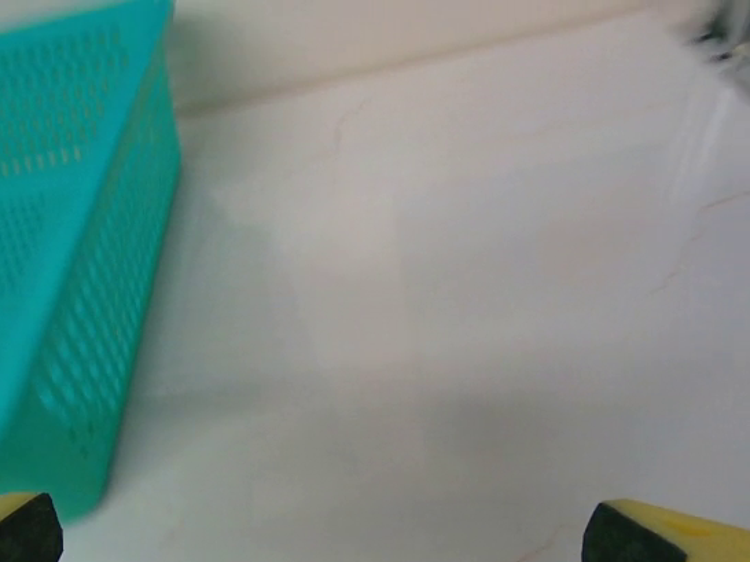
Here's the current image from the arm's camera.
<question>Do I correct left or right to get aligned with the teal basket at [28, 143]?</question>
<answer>Left</answer>
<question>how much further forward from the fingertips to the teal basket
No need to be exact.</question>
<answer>360 millimetres</answer>
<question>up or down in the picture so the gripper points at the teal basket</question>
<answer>Up</answer>
